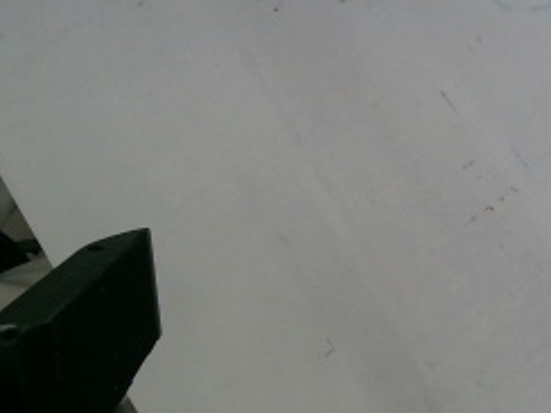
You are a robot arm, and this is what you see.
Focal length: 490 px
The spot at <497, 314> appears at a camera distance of 25.1 cm.
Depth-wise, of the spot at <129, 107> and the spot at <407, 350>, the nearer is the spot at <407, 350>.
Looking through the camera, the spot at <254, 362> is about 25.7 cm away.
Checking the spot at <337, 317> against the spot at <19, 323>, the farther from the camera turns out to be the spot at <337, 317>.
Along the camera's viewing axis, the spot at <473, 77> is 28.3 cm out.
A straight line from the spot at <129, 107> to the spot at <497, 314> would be 23.8 cm long.
